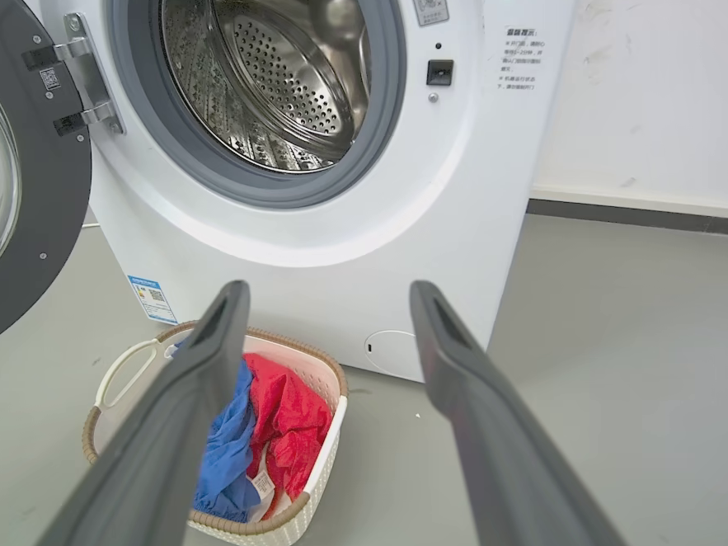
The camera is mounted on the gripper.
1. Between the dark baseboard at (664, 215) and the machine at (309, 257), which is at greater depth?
the dark baseboard
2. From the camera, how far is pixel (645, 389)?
approx. 68.5cm
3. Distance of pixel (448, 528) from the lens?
approx. 52.8cm
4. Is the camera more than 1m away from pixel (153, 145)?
no
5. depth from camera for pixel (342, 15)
approx. 70.2cm
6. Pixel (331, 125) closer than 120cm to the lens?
yes
